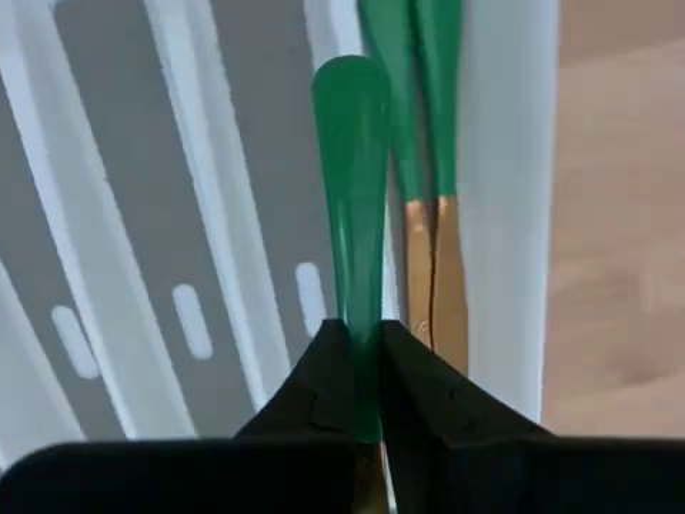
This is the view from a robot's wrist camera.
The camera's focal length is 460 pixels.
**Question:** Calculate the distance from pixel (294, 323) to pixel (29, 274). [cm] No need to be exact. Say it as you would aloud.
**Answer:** twelve centimetres

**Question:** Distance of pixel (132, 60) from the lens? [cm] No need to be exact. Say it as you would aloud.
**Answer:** eighteen centimetres

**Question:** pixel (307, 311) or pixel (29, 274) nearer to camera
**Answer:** pixel (29, 274)

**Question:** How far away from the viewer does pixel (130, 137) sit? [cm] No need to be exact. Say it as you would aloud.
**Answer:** nineteen centimetres

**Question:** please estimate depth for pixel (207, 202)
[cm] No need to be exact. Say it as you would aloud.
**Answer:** twenty centimetres

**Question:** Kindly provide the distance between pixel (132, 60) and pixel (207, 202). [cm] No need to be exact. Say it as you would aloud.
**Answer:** six centimetres

